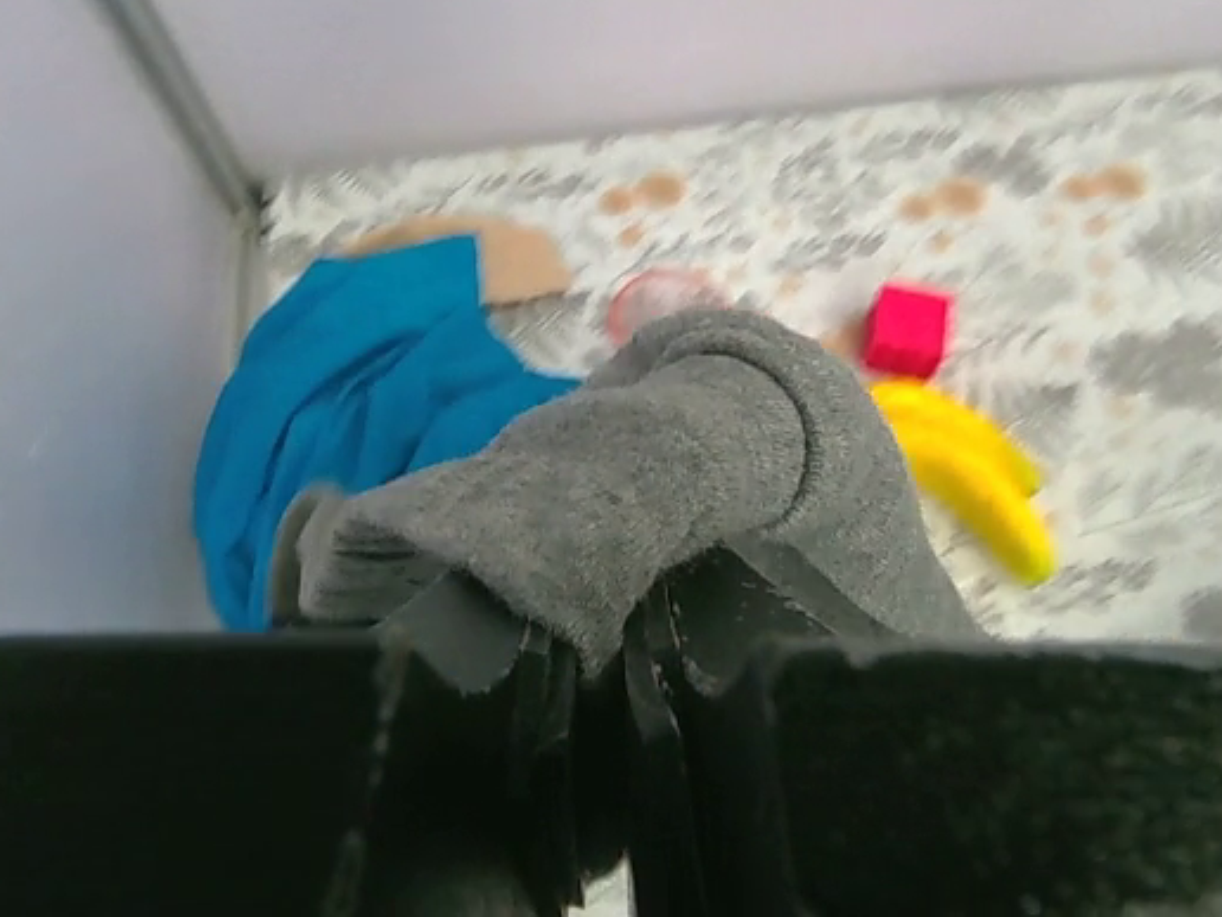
Longest visible extent of the banana at x=957, y=477 (inches)?
=> About 5.0 in
Of the blue cloth at x=372, y=373 and the grey cloth at x=721, y=430, which one is farther from the camera?
=> The blue cloth
So how far away from us is the pink block at x=905, y=342 in this picture (inches)?
=> About 26.5 in
